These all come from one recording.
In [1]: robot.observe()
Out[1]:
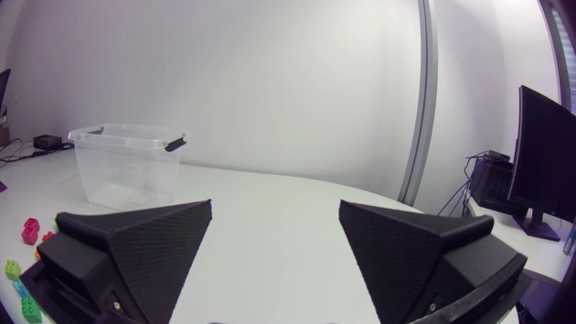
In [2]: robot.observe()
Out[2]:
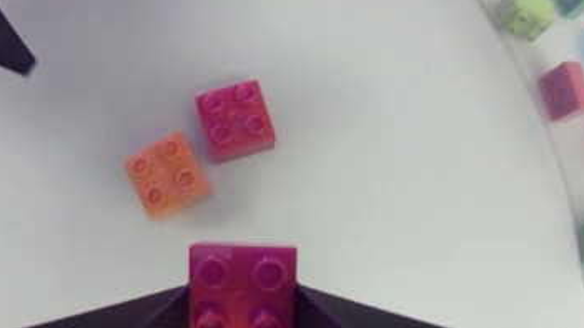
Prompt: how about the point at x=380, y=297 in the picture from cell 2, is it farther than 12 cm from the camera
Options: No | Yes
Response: Yes

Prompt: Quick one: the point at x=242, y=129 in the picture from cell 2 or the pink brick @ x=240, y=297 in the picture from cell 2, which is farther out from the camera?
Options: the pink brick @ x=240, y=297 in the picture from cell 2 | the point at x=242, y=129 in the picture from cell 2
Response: the point at x=242, y=129 in the picture from cell 2

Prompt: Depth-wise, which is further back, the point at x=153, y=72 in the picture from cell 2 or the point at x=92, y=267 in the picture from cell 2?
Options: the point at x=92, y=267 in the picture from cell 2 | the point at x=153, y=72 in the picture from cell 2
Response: the point at x=153, y=72 in the picture from cell 2

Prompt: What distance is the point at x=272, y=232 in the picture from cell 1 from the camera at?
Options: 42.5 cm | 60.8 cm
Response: 42.5 cm

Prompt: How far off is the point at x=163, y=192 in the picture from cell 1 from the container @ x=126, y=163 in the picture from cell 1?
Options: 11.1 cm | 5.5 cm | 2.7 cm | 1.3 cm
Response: 11.1 cm

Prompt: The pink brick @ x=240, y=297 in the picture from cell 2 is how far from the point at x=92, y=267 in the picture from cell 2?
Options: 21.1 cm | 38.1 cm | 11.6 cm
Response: 11.6 cm

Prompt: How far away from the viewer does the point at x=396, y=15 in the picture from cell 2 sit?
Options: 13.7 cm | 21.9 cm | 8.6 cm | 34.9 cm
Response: 21.9 cm

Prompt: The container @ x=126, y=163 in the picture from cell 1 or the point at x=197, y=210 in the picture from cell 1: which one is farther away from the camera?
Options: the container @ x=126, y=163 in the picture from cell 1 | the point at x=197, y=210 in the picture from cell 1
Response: the container @ x=126, y=163 in the picture from cell 1

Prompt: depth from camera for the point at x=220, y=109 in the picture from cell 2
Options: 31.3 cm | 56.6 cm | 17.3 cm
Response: 17.3 cm

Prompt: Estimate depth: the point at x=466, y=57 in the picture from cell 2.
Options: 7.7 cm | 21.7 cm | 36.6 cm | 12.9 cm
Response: 21.7 cm

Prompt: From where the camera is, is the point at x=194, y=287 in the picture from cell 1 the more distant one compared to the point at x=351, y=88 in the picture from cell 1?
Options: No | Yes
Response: No

